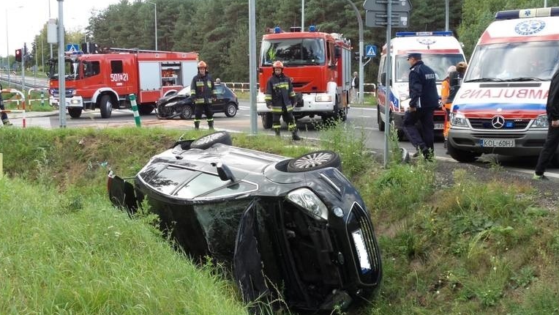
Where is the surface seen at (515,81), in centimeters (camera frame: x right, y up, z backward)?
(364, 117, -951)

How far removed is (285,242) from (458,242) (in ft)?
7.00

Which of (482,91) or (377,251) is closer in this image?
(377,251)

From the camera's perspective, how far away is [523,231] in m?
6.03

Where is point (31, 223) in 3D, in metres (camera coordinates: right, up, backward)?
(-2.34, -0.62, -5.80)

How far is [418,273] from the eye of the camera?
6.52 m

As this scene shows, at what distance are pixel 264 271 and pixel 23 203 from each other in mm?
3076

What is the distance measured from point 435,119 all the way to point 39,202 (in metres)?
8.90

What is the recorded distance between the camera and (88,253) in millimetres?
4789

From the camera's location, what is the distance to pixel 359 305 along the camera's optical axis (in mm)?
5654

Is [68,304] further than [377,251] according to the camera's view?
No

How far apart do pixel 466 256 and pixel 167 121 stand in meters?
15.8

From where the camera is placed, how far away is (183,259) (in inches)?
209

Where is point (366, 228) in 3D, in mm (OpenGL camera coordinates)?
(767, -626, -5402)

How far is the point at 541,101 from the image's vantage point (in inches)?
349

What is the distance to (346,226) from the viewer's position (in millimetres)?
5136

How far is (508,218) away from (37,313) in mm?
4647

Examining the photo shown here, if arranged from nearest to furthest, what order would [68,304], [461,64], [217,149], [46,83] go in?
[68,304] → [217,149] → [461,64] → [46,83]

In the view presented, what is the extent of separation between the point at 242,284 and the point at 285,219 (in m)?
0.66

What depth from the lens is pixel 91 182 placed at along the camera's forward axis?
478 inches

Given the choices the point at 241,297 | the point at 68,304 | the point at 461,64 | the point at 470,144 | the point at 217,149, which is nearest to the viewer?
the point at 68,304

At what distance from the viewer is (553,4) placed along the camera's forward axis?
41391mm

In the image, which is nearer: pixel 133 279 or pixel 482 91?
pixel 133 279
